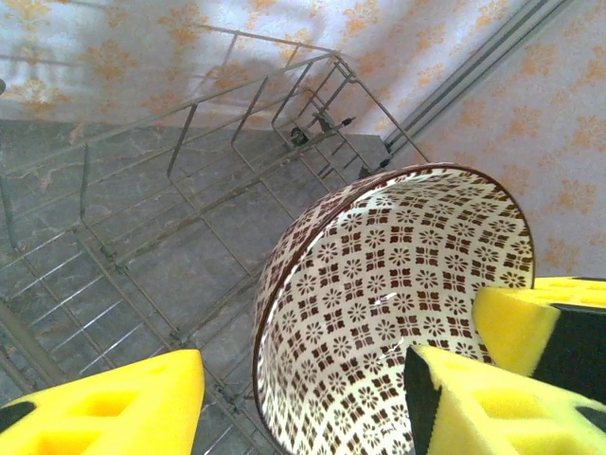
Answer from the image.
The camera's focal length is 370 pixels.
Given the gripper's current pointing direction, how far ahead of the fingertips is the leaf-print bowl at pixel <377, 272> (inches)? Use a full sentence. The leaf-print bowl at pixel <377, 272> lies ahead of the gripper tips, along the gripper axis, by 3.2in.
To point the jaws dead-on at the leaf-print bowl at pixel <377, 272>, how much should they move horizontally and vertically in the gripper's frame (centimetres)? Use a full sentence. The alignment correction needed for the leaf-print bowl at pixel <377, 272> in the end effector's frame is 3.5cm right and 2.3cm down.
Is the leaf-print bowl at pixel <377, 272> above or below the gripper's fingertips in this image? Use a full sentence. In the image, the leaf-print bowl at pixel <377, 272> is above the gripper's fingertips.
